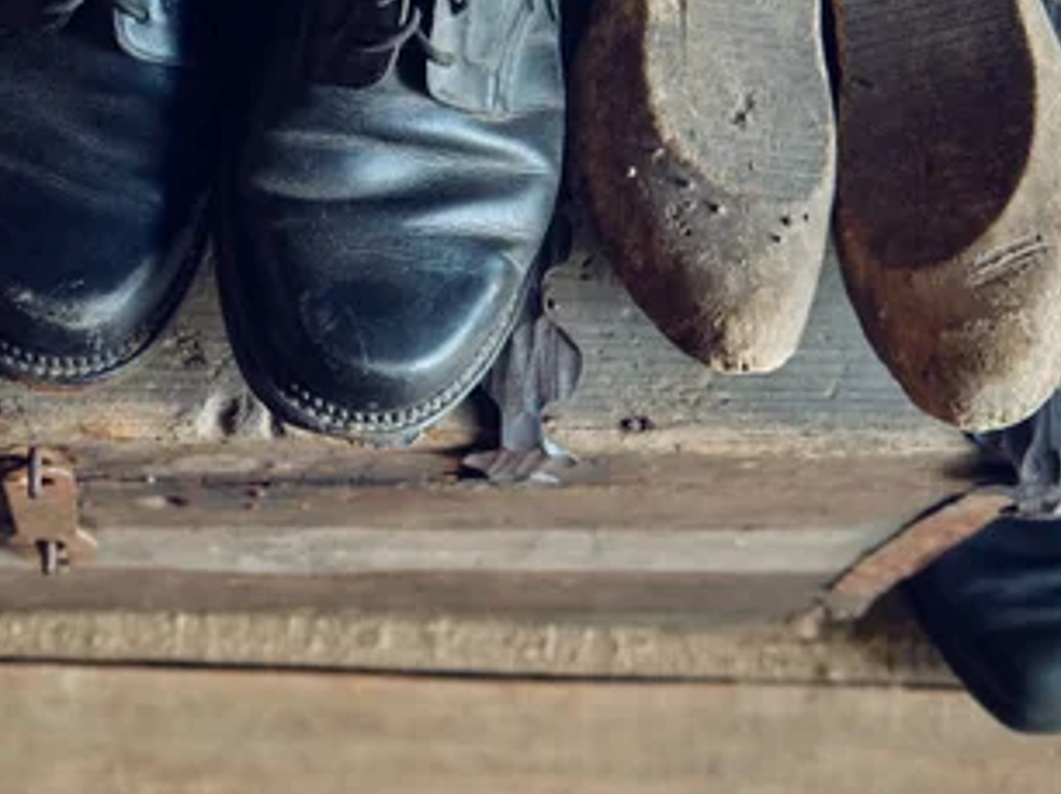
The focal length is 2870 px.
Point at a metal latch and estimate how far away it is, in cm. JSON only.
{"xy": [46, 514], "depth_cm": 123.3}
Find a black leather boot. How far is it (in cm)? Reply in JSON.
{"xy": [1028, 618], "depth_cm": 131.8}
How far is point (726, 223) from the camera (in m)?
1.079
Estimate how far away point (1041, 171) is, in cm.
106.8
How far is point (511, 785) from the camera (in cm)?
139.0
